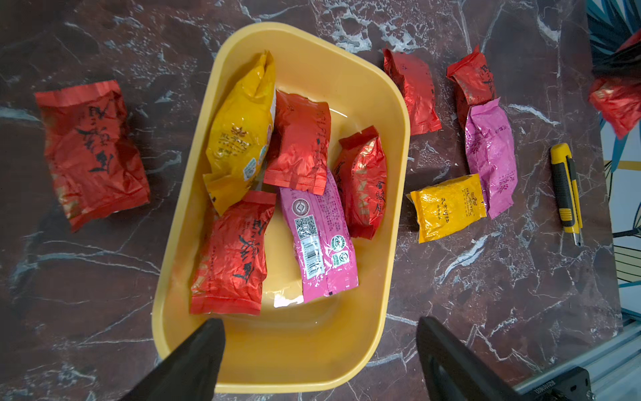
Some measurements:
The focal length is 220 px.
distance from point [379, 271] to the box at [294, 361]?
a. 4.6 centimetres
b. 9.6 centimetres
b
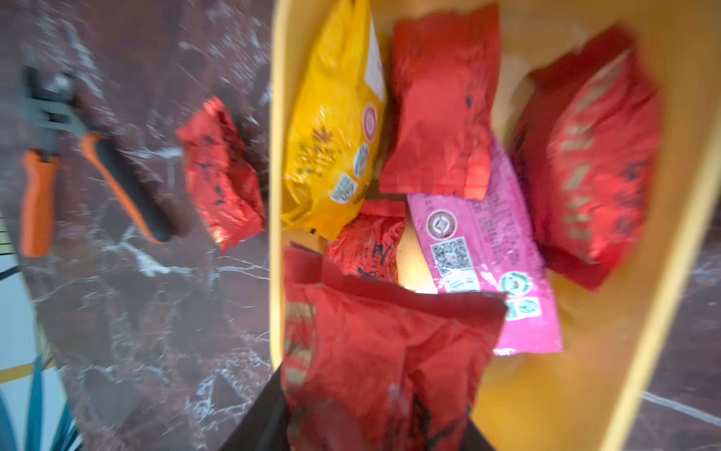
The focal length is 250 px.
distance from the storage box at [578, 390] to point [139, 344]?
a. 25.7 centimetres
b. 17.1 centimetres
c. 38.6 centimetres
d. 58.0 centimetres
c
